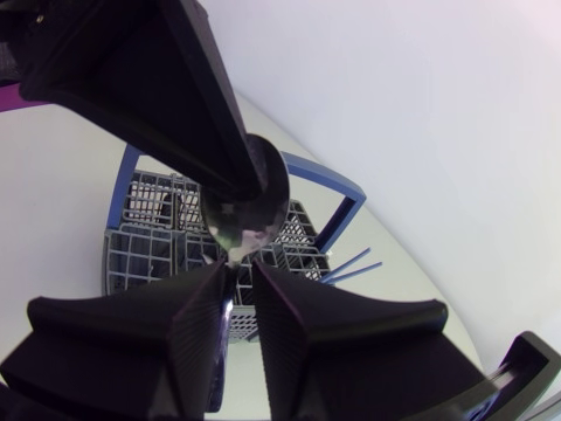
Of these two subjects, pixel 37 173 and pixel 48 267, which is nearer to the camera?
pixel 48 267

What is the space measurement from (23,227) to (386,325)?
0.396m

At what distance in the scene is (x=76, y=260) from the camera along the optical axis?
0.823 feet

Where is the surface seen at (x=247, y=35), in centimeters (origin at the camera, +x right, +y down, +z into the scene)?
(-9.9, -62.6, 80.1)

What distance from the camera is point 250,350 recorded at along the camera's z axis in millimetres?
296

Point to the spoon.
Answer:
(247,204)

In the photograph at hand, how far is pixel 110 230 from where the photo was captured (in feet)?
0.595

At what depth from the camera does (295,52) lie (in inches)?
28.34

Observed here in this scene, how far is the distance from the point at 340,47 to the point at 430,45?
0.259 m

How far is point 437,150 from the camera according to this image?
1.859 ft

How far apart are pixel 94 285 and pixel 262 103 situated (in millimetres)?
772

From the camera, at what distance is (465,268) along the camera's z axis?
0.575 meters

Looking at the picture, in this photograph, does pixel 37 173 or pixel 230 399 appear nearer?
pixel 230 399

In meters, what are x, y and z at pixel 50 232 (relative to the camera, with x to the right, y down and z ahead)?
(-0.295, 0.033, 0.249)

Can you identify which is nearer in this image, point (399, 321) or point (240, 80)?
point (399, 321)

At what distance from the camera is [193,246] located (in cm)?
22.2

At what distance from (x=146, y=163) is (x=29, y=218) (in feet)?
0.761

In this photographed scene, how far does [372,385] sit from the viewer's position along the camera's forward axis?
0.116ft
